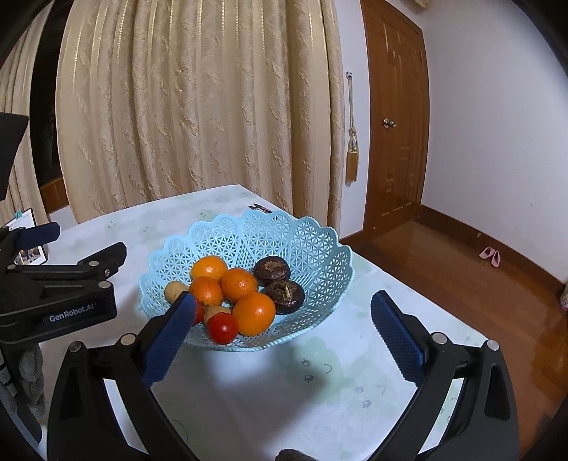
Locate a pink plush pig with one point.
No pink plush pig visible.
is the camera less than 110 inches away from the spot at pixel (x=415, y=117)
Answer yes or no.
Yes.
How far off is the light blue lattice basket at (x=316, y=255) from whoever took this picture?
About 10.1 inches.
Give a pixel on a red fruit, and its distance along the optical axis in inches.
(x=223, y=328), 6.1 inches
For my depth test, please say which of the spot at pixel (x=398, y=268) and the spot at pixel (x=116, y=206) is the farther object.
The spot at pixel (x=398, y=268).
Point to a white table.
(x=249, y=390)
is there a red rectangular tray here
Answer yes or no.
No.
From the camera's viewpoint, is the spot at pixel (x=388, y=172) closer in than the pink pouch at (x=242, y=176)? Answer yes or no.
Not in frame.
